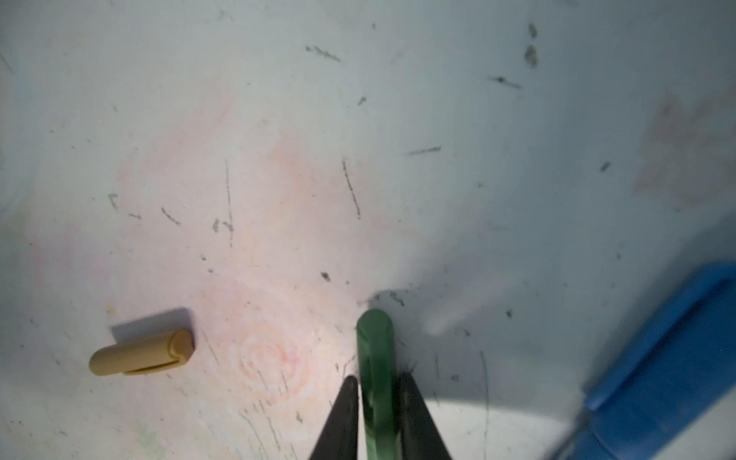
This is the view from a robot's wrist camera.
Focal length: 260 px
If I'm looking through this camera, how far away is the surface at (224, 396)? Answer: 0.123 m
If I'm looking through this camera, how far away is the tan cap seen at (141, 355)? Answer: 0.114 m
If I'm looking through this camera, how far away is the green cap seen at (376, 350)? Answer: 0.085 m
If I'm looking through this camera, how far away is the surface at (167, 345)? Answer: 0.108 m
If I'm looking through this camera, how far away is the surface at (576, 200)? Answer: 0.069 m
If I'm looking through this camera, how far away is the surface at (476, 26)? Answer: 0.065 m
